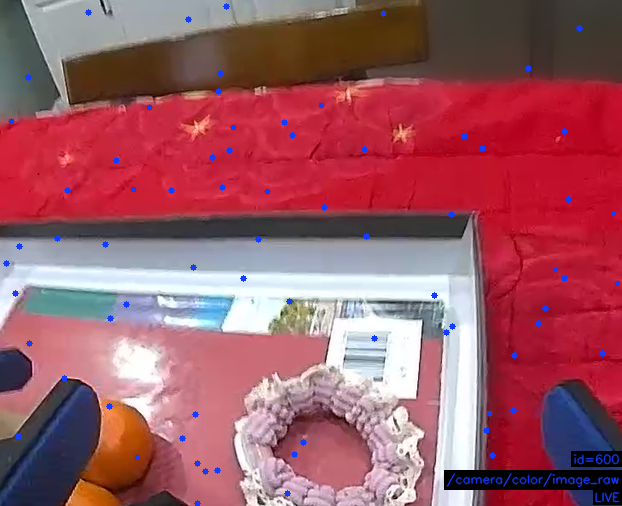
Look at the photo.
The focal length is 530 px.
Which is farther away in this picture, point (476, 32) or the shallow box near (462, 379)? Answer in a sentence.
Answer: Between the shallow box near (462, 379) and point (476, 32), the one that lies farther from the camera is point (476, 32).
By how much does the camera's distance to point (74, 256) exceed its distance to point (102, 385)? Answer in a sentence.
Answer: The depth of point (74, 256) minus the depth of point (102, 385) comes out to 2.5 inches.
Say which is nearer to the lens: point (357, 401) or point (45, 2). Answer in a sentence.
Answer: When point (357, 401) and point (45, 2) are compared by distance to the camera, the closer is point (357, 401).
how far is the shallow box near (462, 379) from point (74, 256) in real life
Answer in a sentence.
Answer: Point (74, 256) and the shallow box near (462, 379) are 9.2 inches apart.
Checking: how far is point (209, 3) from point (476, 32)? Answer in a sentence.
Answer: From point (209, 3) to point (476, 32) it is 35.8 inches.
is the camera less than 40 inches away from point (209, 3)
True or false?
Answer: false
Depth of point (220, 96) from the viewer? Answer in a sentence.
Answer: The estimated depth of point (220, 96) from the camera is 17.8 inches.
